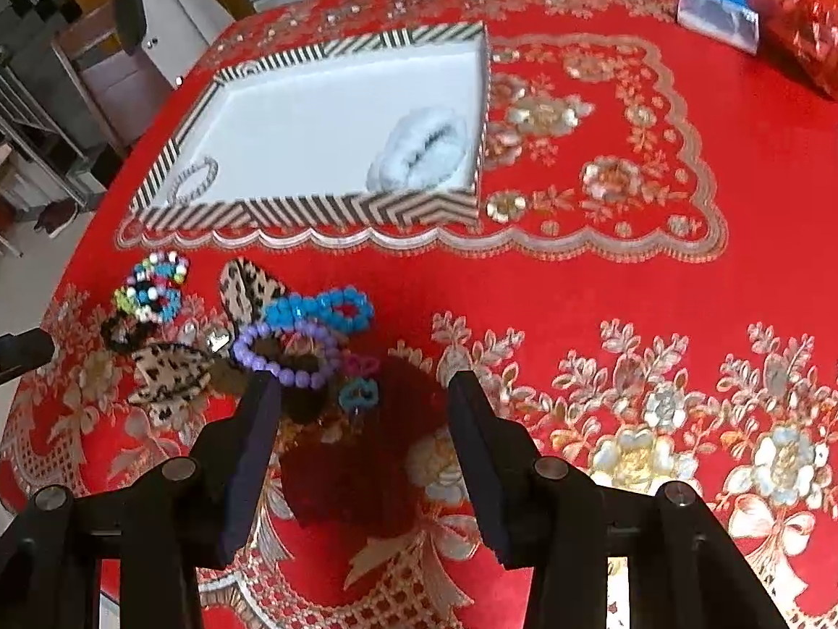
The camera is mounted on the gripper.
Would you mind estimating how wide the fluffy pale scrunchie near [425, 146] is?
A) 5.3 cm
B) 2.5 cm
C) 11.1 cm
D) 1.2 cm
A)
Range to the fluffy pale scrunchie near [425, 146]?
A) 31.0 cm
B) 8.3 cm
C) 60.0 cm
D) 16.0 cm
A)
